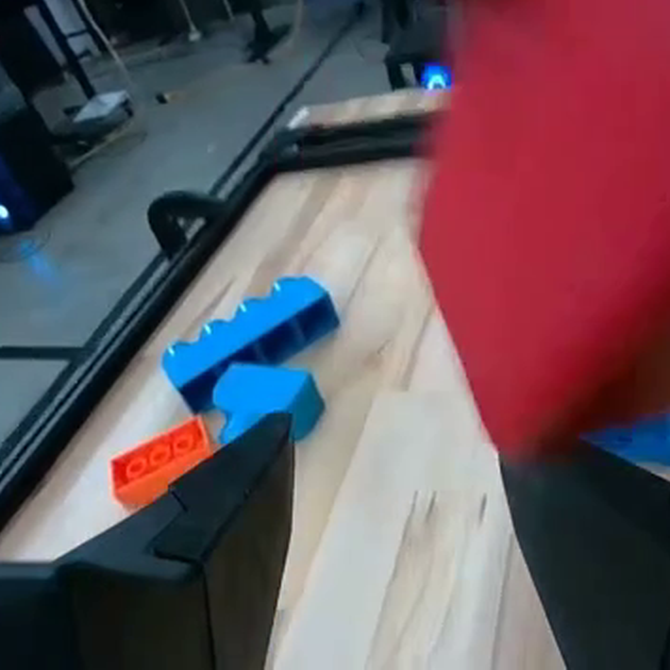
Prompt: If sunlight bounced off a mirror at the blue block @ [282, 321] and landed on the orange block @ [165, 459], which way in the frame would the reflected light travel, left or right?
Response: left

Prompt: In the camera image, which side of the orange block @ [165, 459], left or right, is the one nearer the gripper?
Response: right

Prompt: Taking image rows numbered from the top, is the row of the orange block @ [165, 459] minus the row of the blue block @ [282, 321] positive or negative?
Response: positive

